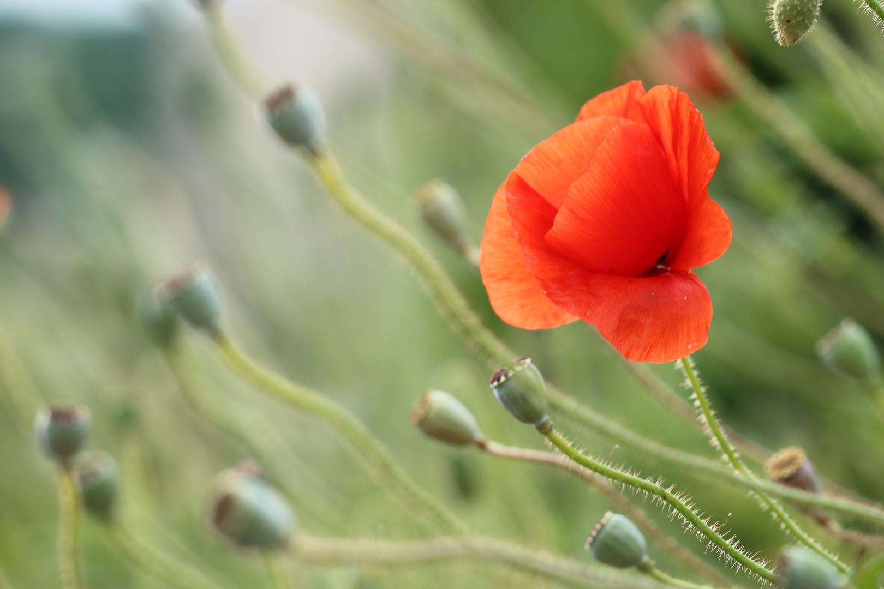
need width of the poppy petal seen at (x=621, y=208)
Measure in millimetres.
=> about 31 mm
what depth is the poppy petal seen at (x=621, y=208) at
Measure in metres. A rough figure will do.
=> about 0.24 m
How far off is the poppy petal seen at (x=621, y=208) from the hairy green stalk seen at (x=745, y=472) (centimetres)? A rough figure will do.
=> about 6 cm
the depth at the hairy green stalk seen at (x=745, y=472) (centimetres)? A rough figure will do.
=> about 24 cm
